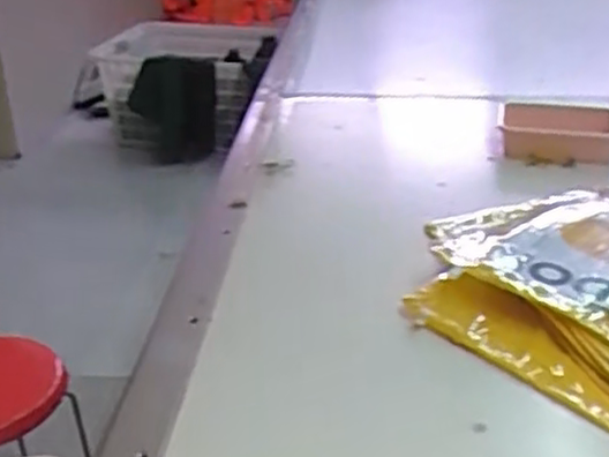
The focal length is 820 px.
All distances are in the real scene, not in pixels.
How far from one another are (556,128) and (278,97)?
0.485 meters

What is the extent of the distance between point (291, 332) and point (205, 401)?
0.128 m

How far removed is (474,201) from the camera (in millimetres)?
1170

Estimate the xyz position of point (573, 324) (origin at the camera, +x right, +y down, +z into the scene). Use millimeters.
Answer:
(251, 90, 746)

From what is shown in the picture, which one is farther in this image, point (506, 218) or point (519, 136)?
point (519, 136)

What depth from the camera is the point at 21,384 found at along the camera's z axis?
1320 millimetres

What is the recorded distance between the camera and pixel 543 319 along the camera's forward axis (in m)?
0.772

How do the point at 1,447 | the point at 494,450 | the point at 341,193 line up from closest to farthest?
the point at 494,450, the point at 341,193, the point at 1,447

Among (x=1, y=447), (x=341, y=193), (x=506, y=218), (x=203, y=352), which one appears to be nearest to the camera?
(x=203, y=352)

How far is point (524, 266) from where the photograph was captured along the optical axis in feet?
2.699

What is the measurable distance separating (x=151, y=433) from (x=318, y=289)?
0.620m

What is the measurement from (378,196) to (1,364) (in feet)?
2.193

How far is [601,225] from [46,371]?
0.871 meters

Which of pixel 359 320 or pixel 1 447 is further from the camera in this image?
pixel 1 447

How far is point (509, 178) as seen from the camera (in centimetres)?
115.8

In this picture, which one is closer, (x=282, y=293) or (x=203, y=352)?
(x=203, y=352)

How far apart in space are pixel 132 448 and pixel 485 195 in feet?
2.250

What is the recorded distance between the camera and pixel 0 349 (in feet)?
4.487

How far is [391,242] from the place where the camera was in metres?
1.223

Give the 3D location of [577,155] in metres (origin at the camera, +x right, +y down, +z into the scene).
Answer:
(0.398, -0.107, 1.169)

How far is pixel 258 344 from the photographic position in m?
0.767

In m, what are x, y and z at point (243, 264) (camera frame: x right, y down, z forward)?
(-0.087, 0.053, 1.194)

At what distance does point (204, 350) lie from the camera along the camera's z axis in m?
0.765
